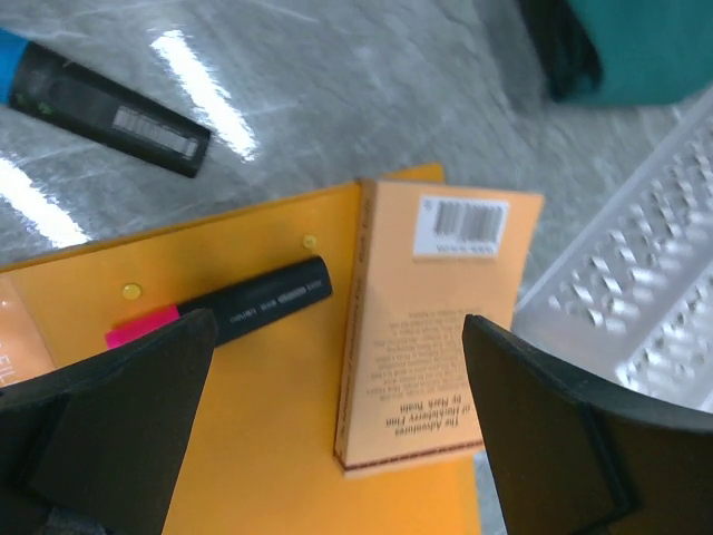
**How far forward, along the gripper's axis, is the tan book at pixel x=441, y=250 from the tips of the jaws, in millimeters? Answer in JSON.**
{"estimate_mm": 79}

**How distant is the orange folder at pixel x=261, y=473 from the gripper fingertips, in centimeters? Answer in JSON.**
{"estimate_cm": 15.6}

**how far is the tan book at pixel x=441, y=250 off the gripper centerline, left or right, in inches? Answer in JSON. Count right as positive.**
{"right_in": 2.1}

